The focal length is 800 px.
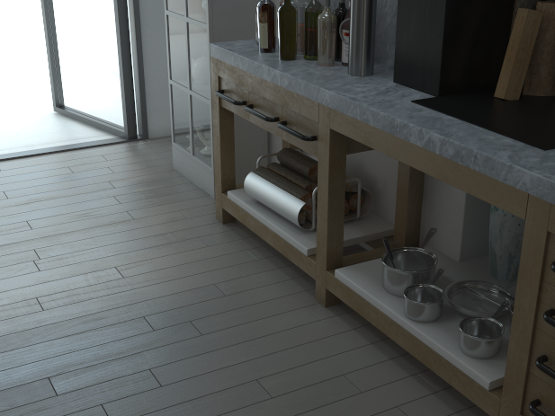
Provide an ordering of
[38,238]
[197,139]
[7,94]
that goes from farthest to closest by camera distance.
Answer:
[197,139], [7,94], [38,238]

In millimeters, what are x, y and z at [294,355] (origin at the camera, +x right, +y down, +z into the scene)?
(68, 583, 3132)

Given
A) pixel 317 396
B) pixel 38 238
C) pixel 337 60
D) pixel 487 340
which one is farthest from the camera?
pixel 38 238

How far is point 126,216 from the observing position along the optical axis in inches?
175

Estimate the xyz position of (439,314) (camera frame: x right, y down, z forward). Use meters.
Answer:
(0.60, 0.39, 2.93)

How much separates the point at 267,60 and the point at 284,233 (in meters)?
0.79

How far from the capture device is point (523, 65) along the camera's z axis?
2.96 m

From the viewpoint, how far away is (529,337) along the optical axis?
7.78ft

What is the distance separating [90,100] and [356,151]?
1991 centimetres

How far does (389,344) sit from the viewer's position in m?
3.20

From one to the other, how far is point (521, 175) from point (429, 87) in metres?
0.87

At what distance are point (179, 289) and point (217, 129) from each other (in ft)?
3.12

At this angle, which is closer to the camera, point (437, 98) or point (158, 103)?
point (437, 98)

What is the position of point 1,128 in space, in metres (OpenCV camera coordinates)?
(-2.07, -0.60, 6.06)

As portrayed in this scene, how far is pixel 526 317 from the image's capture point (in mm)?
2367

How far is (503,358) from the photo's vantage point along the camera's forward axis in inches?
107

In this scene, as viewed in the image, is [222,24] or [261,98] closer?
[261,98]

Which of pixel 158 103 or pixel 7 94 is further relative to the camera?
pixel 7 94

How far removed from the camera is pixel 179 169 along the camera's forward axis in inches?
202

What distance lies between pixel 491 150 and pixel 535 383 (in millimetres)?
723

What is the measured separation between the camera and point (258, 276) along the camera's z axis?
12.4 feet

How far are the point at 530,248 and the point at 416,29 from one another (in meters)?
1.13

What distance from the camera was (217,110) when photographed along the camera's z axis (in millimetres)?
4126
